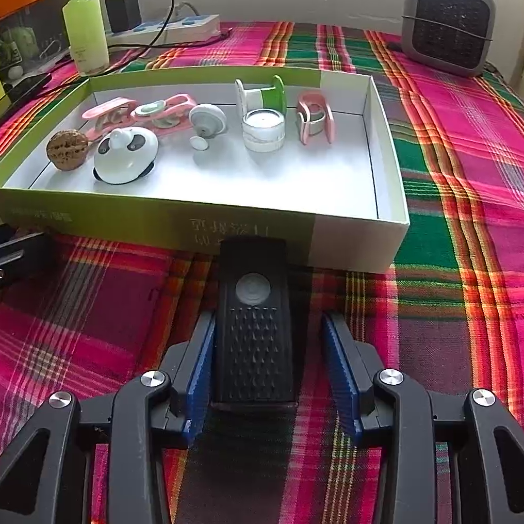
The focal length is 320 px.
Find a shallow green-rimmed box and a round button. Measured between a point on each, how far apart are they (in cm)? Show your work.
Shallow green-rimmed box: at (334, 200), depth ≈ 17.1 cm
Round button: at (251, 289), depth ≈ 11.7 cm
Gap across the image ≈ 5.8 cm
Depth gap = 17.1 − 11.7 = 5.4 cm
Total distance = √(gap across the image² + depth gap²) = √(5.8² + 5.4²) = 7.9 cm
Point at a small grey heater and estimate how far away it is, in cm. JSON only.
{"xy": [449, 16], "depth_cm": 26.6}
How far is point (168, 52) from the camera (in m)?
0.347
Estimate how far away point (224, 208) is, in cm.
12.1
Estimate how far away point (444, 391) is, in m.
0.106
